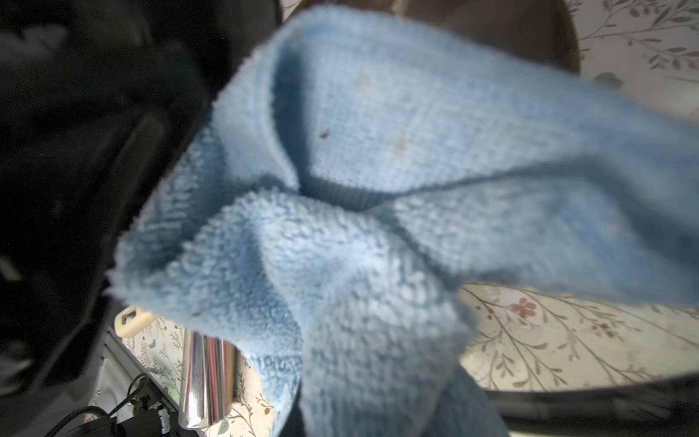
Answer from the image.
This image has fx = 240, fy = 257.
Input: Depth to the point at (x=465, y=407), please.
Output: about 62 mm
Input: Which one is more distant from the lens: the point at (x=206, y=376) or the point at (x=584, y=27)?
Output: the point at (x=584, y=27)
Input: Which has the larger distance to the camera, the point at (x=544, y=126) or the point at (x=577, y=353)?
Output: the point at (x=577, y=353)
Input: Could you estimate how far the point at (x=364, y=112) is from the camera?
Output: about 53 mm
